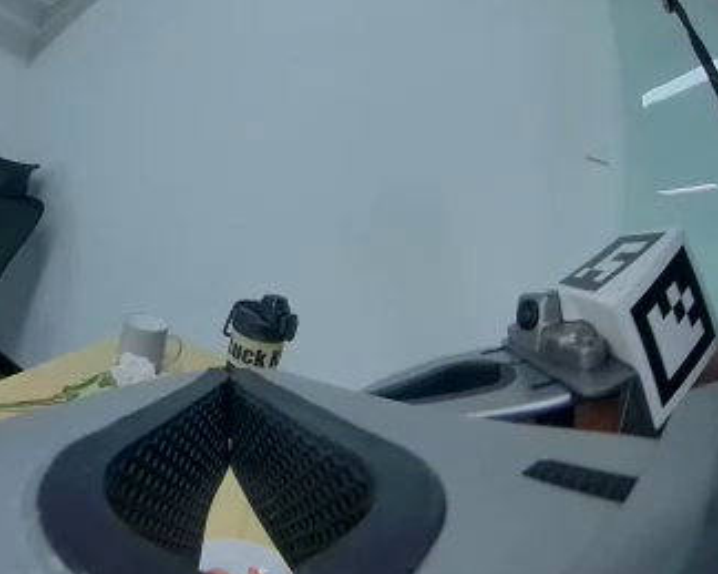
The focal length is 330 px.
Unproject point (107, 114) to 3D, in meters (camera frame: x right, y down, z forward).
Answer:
(-0.927, -0.646, 0.906)

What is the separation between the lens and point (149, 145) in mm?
937

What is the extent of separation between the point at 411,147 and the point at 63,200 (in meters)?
1.34

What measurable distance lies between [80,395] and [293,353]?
74.2cm

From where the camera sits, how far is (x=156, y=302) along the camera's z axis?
103.1 centimetres

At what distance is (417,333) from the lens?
3.491 ft

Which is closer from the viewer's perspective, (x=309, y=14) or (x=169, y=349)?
(x=169, y=349)

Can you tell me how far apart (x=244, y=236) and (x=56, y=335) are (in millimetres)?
978

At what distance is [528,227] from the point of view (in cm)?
102.5

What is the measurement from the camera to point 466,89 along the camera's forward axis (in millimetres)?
952

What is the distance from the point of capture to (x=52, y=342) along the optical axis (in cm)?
105.7

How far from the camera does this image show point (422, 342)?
106.9cm

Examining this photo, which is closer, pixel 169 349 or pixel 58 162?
pixel 169 349

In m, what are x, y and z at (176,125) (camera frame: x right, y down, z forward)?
(-0.601, -0.549, 0.930)

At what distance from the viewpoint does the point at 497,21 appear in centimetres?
91.7

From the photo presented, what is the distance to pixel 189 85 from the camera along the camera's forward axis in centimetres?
90.7

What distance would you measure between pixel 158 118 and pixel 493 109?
44.04 inches

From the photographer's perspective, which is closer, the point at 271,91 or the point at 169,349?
the point at 169,349

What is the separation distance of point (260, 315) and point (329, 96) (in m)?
0.78

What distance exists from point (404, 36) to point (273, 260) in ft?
2.72

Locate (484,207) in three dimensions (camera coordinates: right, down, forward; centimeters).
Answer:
(37.5, -21.9, 101.1)
